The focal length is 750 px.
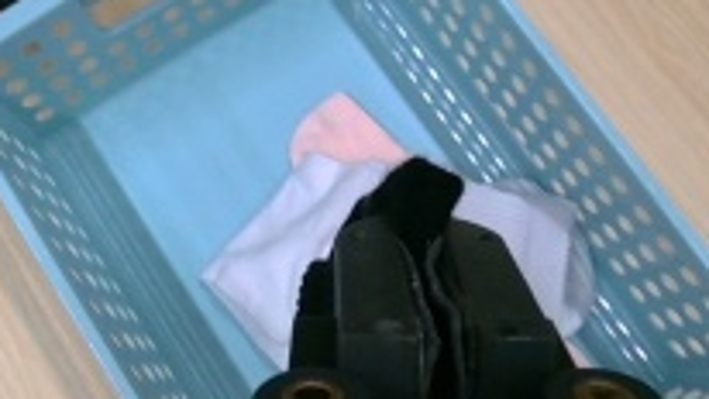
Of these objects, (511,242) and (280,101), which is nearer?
(511,242)

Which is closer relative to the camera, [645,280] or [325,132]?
[645,280]

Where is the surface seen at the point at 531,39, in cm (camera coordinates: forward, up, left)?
(30.1, 6.3, -7.0)

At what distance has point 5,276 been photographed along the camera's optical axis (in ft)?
1.161

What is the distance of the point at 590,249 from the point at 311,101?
154mm

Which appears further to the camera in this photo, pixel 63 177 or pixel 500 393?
pixel 63 177

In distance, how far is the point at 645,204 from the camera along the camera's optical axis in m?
0.294

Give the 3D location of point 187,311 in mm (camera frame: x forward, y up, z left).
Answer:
(351, -53, 79)

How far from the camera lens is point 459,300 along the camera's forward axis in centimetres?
8.8

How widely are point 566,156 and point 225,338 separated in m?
0.175

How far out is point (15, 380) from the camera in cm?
34.3

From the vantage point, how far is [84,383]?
343 mm

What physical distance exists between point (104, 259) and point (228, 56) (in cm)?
12.0

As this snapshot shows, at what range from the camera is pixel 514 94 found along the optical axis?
1.103 ft

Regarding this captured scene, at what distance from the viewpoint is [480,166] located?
373 mm

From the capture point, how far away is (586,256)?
0.350 m

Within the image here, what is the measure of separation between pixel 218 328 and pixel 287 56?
141 mm

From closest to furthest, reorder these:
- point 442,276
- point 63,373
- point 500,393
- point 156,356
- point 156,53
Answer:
point 500,393 < point 442,276 < point 156,356 < point 63,373 < point 156,53

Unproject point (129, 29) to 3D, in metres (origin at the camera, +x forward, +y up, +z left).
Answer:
(0.338, 0.076, 0.101)

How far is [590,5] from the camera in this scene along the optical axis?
0.400 meters

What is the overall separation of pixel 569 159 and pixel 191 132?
182 mm

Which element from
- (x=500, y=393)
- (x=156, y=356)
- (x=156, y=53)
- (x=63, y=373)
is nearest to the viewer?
(x=500, y=393)
